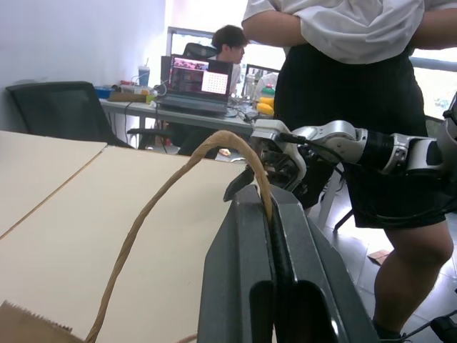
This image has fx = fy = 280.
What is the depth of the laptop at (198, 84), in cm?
123.3
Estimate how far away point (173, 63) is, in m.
1.22
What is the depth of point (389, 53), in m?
0.61
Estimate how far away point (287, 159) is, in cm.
35.4
